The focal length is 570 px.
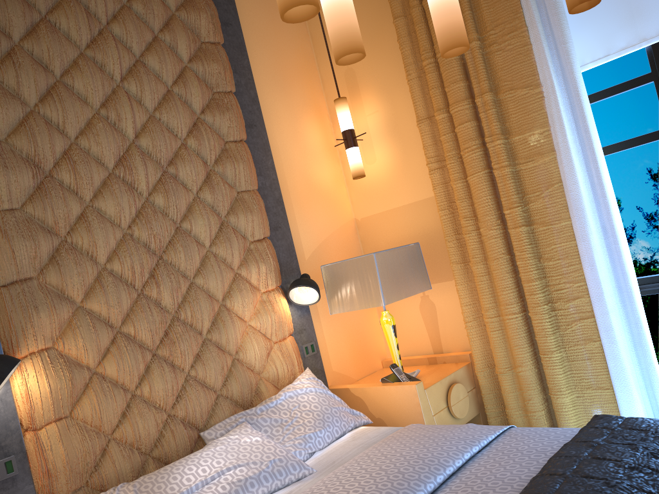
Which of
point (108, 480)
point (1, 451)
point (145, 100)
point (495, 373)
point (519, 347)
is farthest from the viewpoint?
point (495, 373)

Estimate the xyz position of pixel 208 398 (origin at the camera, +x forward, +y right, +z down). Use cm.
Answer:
(282, -60, 69)

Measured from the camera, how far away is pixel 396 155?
3.75m

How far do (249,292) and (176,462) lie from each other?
97 cm

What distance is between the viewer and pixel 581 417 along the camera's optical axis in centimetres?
305

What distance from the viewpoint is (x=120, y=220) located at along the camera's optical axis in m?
2.66

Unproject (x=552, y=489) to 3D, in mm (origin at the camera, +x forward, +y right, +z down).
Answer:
(1688, 660, 683)

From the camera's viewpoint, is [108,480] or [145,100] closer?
[108,480]

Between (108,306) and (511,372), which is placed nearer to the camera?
(108,306)

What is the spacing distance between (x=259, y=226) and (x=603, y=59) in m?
2.08

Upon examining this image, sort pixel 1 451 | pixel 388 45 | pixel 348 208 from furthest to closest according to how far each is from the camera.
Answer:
pixel 348 208, pixel 388 45, pixel 1 451

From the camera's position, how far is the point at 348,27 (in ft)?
5.00

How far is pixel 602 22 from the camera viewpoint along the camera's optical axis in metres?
3.04

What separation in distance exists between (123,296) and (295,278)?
3.71 ft

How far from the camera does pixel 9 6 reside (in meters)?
2.45

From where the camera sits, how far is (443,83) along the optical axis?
327 centimetres

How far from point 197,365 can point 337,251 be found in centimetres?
139

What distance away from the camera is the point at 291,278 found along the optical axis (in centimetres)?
343

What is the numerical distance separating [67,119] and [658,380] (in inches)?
121

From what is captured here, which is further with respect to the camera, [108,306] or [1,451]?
[108,306]

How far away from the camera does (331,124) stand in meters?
4.06

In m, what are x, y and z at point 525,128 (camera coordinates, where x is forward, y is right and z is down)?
(3.01, 1.03, -0.69)

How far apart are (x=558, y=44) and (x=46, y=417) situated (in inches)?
116
